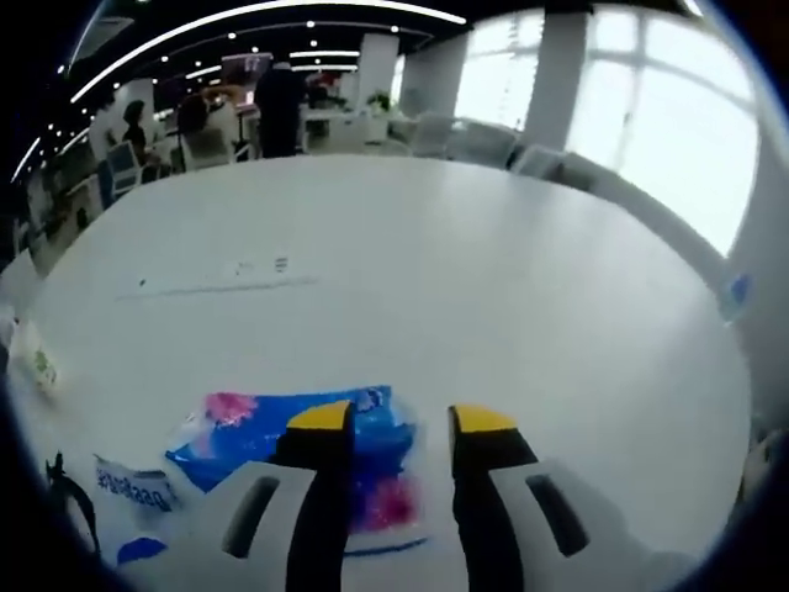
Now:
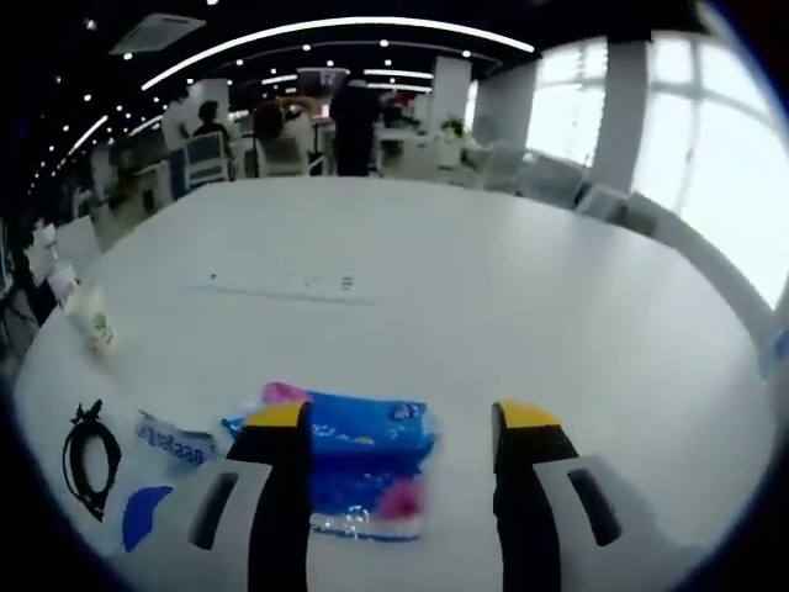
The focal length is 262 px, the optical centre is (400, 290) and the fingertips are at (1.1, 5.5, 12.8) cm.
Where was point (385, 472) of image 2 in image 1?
[364, 476]
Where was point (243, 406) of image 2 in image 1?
[185, 428]
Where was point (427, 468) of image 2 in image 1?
[410, 464]
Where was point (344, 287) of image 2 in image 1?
[278, 270]
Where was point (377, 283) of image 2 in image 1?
[315, 260]
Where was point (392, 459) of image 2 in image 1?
[371, 459]
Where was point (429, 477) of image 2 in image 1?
[417, 475]
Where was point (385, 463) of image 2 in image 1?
[364, 464]
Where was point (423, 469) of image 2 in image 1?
[406, 466]
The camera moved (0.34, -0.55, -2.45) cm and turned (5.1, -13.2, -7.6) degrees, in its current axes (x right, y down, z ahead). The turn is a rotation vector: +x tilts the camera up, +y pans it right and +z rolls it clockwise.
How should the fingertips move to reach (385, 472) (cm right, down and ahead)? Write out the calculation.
Match in image 1: (364, 476)
Lens distortion: too large to triangulate
Depth ≈ 13.6 cm
Right of the camera ≈ -0.9 cm
Down from the camera ≈ 11.5 cm
From the fingertips = (right, down, depth) - fingertips = (-0.9, 11.5, 13.6) - (1.1, 5.5, 12.8) = (-2.0, 6.0, 0.8) cm
If I closed now, would that point be between the fingertips? no
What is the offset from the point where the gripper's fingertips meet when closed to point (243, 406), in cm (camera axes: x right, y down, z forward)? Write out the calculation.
Match in image 1: (185, 428)
Lens distortion: too large to triangulate
Depth ≈ 16.9 cm
Right of the camera ≈ -12.7 cm
Down from the camera ≈ 9.3 cm
From the fingertips = (right, down, depth) - fingertips = (-12.7, 9.3, 16.9) - (1.1, 5.5, 12.8) = (-13.8, 3.8, 4.1) cm
If I closed now, would that point be between the fingertips? no
